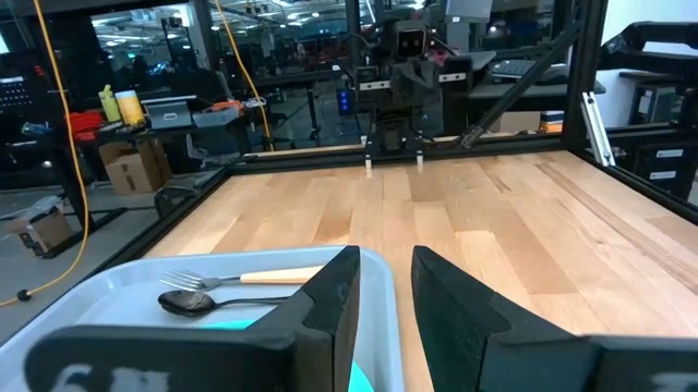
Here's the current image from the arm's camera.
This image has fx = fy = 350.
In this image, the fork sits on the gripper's left.
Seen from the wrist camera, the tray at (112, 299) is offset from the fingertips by 29.3cm to the left.
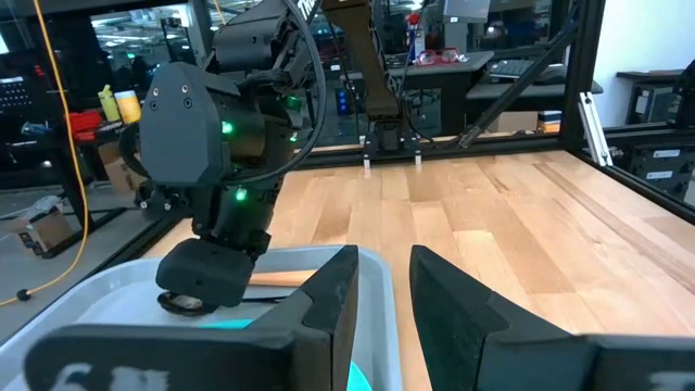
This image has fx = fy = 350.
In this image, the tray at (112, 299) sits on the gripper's left.
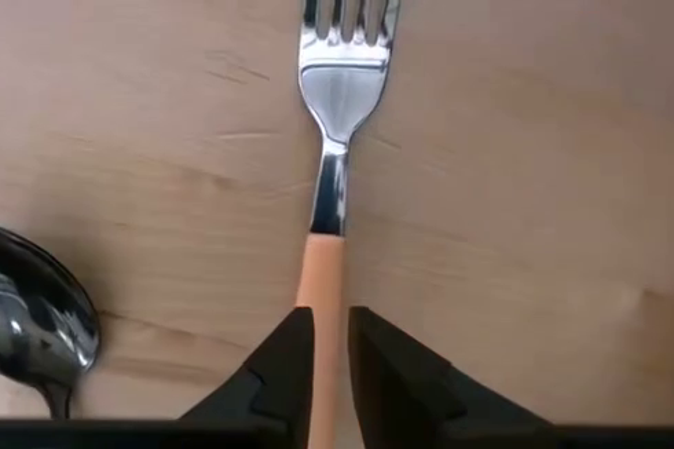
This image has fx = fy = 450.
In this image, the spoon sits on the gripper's left.
